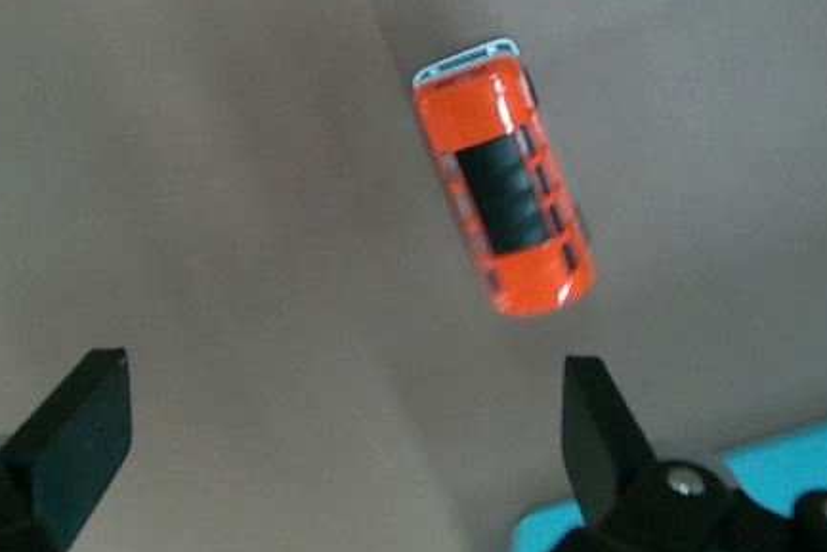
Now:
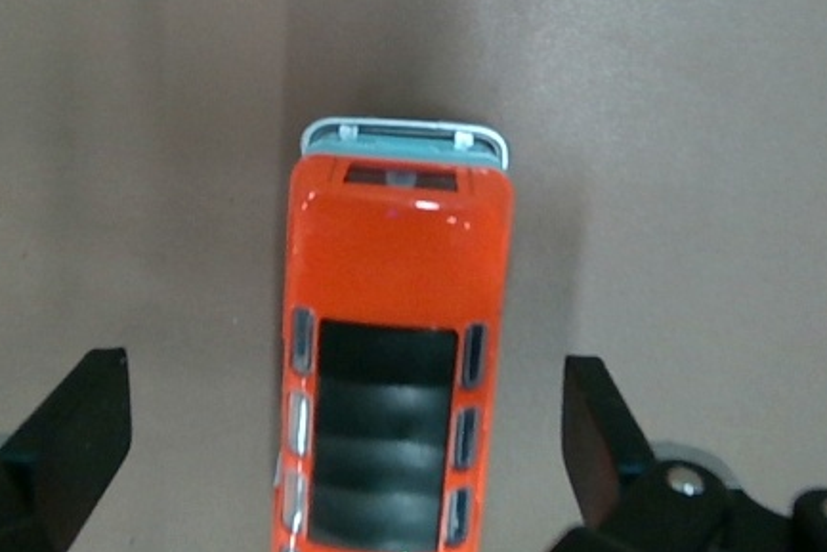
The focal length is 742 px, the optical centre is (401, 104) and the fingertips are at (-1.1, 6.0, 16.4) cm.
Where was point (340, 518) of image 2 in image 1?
[504, 242]
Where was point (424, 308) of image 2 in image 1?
[496, 127]
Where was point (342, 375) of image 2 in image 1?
[474, 173]
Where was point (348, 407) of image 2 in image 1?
[483, 186]
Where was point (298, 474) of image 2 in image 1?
[477, 230]
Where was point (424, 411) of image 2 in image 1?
[518, 175]
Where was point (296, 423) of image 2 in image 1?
[464, 206]
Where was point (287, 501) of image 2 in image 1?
[476, 245]
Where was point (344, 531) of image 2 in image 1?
[508, 248]
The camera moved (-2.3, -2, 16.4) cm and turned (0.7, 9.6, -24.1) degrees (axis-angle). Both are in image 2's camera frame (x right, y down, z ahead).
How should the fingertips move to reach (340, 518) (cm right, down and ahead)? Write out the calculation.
Match in image 1: (504, 242)
Lens distortion: small
Without the rotation = (504, 242) rotated by (-0.7, -9.6, 24.1) degrees = (316, 255)
Shift in y = 255 - 518 = -263 px
Pixels from centre = 255 - 104 = 151 px
Depth = (focal length * move down - pixels from centre * move ahead) / shift = (742 * (-2) - 151 * 16.4) / (-263) = (-1484 - 2476.4) / (-263) = -3960.4 / (-263) = 15.1 cm
Right of the camera = (x - centre x) * depth / focal length = (340 - 401) * 15.1 / 742 = -1.2 cm
Down from the camera = (y - centre y) * depth / focal length = (518 - 104) * 15.1 / 742 = 8.4 cm
Offset = (right, down, depth) - fingertips = (-1.2, 8.4, 15.1) - (-1.1, 6.0, 16.4) = (-0.1, 2.4, -1.3) cm
Between the fingers? no
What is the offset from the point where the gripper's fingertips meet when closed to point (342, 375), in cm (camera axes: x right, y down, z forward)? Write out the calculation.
Match in image 1: (474, 173)
Lens distortion: small
Without the rotation = (474, 173) rotated by (-0.7, -9.6, 24.1) degrees = (316, 180)
Shift in y = 180 - 375 = -195 px
Pixels from centre = 180 - 104 = 76 px
Depth = (focal length * move down - pixels from centre * move ahead) / shift = (742 * (-2) - 76 * 16.4) / (-195) = (-1484 - 1246.4) / (-195) = -2730.4 / (-195) = 14.0 cm
Right of the camera = (x - centre x) * depth / focal length = (342 - 401) * 14.0 / 742 = -1.1 cm
Down from the camera = (y - centre y) * depth / focal length = (375 - 104) * 14.0 / 742 = 5.1 cm
Offset = (right, down, depth) - fingertips = (-1.1, 5.1, 14.0) - (-1.1, 6.0, 16.4) = (0.0, -0.9, -2.4) cm
Between the fingers? maybe
